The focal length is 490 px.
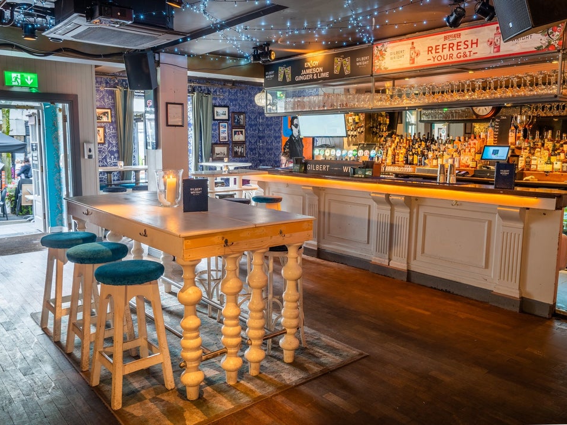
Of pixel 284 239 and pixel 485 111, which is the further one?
pixel 485 111

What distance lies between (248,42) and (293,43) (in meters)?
0.62

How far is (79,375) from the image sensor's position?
123 inches

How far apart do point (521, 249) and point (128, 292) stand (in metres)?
3.34

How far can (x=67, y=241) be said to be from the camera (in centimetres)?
362

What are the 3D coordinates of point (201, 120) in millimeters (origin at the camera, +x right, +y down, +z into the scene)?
(-1971, -2212, 11692)

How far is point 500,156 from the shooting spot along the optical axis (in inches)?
276

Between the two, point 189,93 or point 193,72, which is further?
point 189,93

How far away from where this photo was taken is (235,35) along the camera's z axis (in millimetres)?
6073

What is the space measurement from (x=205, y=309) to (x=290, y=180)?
2.58 m

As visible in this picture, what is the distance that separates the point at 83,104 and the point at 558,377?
6955mm

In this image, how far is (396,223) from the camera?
5.32 metres

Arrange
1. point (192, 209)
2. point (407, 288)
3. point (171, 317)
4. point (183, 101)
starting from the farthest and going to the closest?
point (183, 101) > point (407, 288) > point (171, 317) > point (192, 209)

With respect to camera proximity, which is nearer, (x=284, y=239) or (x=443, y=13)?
(x=284, y=239)

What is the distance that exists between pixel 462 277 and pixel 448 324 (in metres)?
0.89

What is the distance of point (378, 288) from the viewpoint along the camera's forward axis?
503cm

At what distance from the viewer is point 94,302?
365 cm

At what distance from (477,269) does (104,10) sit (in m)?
4.01

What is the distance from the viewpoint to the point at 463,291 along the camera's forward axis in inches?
189

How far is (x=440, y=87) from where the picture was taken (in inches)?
225

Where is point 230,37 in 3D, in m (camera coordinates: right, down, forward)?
(-0.67, -2.22, 6.17)

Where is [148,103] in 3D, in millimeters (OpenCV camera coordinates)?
(-1829, -1476, 6568)

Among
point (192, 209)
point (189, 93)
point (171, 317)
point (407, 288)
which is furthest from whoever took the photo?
point (189, 93)
